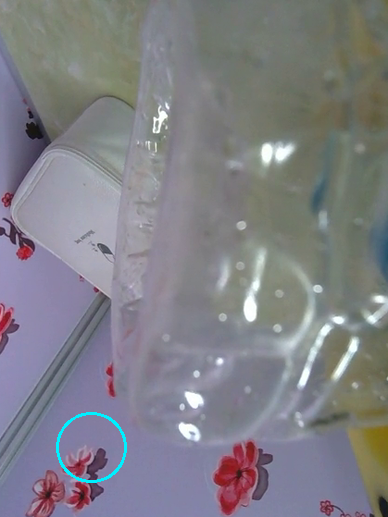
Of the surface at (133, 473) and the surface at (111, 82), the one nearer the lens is the surface at (111, 82).
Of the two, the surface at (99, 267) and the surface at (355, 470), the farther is the surface at (355, 470).
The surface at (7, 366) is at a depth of 59.7 cm.
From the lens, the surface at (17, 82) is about 42.5 cm away.
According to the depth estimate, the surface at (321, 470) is 60.0 cm from the camera.
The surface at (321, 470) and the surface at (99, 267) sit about 48.8 cm from each other.
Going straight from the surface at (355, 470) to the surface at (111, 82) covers 67.2 cm.
